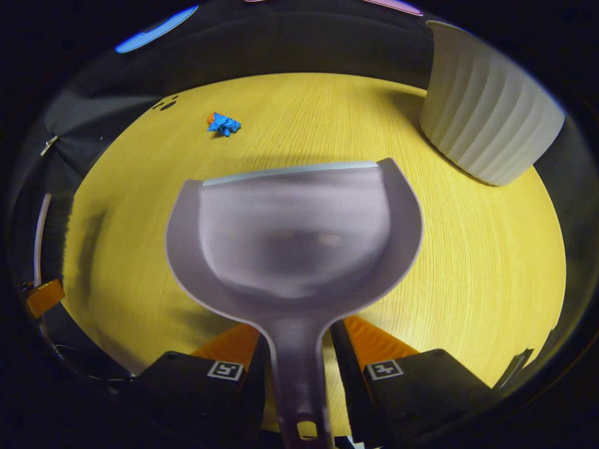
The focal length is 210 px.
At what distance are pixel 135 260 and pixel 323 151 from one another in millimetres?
257

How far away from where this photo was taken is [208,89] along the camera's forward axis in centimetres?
36.7

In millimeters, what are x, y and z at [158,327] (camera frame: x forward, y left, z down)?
(134, 141, 114)

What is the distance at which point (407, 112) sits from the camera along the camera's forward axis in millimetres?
251

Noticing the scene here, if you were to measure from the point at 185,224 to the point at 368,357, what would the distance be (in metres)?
0.178

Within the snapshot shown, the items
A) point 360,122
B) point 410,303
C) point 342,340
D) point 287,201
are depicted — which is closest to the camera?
point 342,340

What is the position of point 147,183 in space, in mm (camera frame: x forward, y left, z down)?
(218, 217, -69)

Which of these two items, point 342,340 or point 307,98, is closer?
point 342,340

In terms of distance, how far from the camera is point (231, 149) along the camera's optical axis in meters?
0.224

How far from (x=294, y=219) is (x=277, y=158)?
9.0 cm

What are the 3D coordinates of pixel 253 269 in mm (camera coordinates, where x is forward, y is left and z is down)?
(153, 37, 40)

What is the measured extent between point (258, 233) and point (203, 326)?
0.106m

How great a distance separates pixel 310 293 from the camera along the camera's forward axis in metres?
0.140

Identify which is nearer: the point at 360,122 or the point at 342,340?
the point at 342,340

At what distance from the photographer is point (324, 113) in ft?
0.817

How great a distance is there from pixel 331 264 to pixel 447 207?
0.457ft

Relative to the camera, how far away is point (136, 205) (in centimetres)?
20.2

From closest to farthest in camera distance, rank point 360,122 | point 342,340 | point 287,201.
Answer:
1. point 342,340
2. point 287,201
3. point 360,122

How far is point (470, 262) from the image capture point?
13.5cm

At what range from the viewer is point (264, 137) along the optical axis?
0.229 metres

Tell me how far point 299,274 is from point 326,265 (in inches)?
0.85

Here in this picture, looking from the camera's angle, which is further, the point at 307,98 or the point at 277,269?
the point at 307,98

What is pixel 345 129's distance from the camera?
0.743ft
